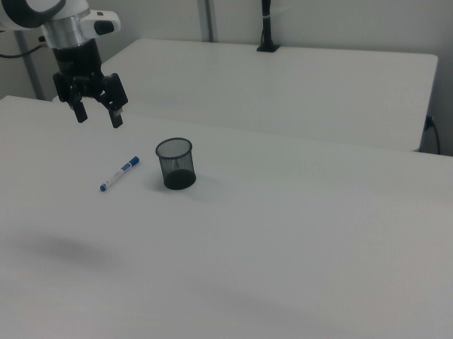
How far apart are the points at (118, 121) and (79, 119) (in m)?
0.100
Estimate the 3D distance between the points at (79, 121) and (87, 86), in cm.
10.6
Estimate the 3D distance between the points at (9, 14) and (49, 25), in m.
0.103
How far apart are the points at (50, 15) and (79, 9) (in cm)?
6.5
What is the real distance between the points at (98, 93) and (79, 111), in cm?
8.5
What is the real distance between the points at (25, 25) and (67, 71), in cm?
14.1
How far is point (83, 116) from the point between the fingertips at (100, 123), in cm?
4.5
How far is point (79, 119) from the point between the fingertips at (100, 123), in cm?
4.5
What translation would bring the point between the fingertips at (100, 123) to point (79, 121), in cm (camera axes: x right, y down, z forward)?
-4.3, -0.4, 1.4
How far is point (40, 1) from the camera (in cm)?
70.6
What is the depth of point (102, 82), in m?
0.858
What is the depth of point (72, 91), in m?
0.894
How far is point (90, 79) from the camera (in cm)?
85.9
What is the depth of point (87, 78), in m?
0.863
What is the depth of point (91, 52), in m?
0.835
